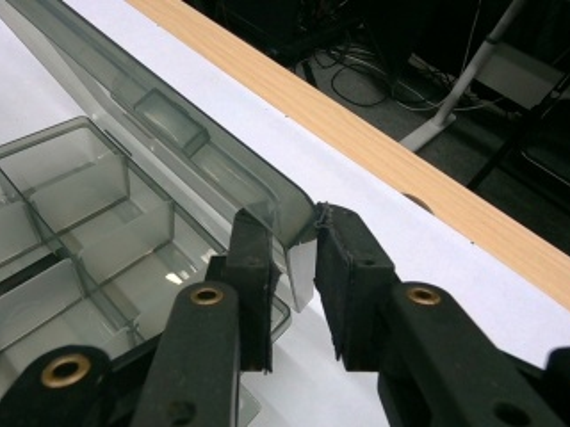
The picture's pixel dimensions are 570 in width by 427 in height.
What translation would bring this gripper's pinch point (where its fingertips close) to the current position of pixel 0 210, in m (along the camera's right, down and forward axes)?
(-0.154, -0.008, 0.084)

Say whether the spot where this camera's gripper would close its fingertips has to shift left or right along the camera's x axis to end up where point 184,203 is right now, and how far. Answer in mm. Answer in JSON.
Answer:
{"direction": "left", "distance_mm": 63}

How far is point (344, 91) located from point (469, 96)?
0.607 meters

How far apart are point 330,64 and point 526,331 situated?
1682mm

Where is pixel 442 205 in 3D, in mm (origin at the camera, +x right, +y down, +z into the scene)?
(152, -8, 386)

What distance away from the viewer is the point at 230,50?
0.475 metres

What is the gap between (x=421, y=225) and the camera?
324 millimetres

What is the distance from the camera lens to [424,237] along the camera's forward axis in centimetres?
31.6

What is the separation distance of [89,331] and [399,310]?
19.8cm

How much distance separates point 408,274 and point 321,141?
0.148m

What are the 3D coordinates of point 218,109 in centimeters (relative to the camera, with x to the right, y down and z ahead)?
(-6.4, -9.9, 36.3)

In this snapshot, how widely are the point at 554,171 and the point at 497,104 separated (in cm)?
101.3

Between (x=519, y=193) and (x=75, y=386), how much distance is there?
1.729 metres

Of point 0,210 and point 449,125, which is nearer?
point 0,210

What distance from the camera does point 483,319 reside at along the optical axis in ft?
0.916

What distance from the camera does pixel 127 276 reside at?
9.26 inches

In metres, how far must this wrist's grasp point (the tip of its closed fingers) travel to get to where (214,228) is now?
0.118

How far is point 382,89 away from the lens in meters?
1.746

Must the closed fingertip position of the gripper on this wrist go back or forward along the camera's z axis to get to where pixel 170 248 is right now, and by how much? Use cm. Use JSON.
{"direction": "forward", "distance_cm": 14.2}

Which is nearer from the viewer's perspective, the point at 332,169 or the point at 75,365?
the point at 75,365

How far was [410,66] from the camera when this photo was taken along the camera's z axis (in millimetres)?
1921

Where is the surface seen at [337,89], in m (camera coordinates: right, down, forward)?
(0.220, -0.528, 1.662)

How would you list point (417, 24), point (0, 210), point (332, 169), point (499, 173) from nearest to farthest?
1. point (0, 210)
2. point (332, 169)
3. point (417, 24)
4. point (499, 173)

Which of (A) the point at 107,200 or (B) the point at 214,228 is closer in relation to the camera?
(B) the point at 214,228

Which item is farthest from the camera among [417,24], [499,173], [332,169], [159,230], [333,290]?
[499,173]

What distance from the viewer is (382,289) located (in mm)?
77

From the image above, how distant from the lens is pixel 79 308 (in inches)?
8.47
